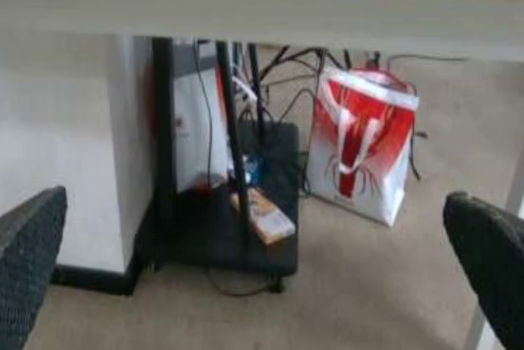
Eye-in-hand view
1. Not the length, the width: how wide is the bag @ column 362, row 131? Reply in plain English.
Probably around 28 cm.
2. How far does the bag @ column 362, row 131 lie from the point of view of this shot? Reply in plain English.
Looks like 131 cm.
